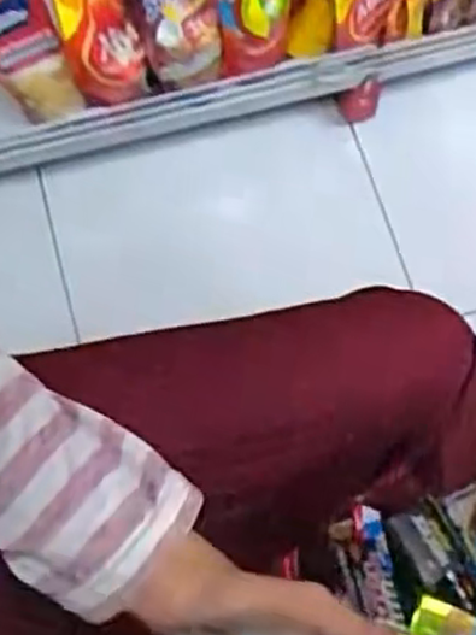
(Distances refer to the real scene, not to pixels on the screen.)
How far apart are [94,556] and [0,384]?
10.1 cm

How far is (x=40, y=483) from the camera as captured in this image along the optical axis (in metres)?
0.465

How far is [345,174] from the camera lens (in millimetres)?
1150

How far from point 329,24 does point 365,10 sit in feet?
0.139

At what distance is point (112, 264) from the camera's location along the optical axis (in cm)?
119.0

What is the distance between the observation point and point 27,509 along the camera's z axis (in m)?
0.462

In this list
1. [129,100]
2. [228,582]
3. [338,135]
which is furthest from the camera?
[338,135]

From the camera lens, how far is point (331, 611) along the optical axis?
0.416m

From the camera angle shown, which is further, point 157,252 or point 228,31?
point 157,252

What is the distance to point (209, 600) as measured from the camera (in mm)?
435

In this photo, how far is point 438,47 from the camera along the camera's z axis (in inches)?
39.75

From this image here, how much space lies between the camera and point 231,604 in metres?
0.430

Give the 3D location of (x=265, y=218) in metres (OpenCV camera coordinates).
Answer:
(0.037, -0.130, 1.169)

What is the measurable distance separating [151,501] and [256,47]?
60.1 cm

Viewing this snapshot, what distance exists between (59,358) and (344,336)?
176 mm

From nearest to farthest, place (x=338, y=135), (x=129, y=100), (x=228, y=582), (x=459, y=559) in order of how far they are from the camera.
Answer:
(x=228, y=582) < (x=459, y=559) < (x=129, y=100) < (x=338, y=135)

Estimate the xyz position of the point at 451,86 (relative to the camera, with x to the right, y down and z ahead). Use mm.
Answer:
(276, -299, 1136)

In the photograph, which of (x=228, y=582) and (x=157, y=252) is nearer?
(x=228, y=582)

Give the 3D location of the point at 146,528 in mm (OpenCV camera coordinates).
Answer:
(-46, 107, 461)

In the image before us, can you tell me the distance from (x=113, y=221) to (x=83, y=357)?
635 mm

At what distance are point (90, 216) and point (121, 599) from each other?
2.532 feet

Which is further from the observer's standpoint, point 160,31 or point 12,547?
point 160,31

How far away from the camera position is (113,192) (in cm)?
116.7
